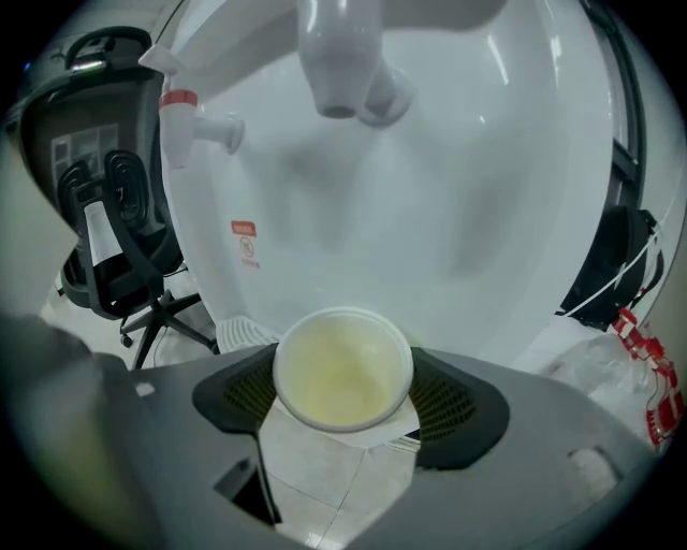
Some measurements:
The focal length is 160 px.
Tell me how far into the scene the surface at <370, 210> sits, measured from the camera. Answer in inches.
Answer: About 3.3 in from the camera.
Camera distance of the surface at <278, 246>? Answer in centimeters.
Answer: The surface at <278, 246> sits about 11.8 cm away.
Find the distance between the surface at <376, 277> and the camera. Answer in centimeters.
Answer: 9.8 cm from the camera.
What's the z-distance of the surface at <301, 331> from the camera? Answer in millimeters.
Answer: It's about 88 mm away.
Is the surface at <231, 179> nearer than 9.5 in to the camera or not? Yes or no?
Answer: Yes
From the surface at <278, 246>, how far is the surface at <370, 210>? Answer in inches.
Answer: Somewhere around 2.9 in.
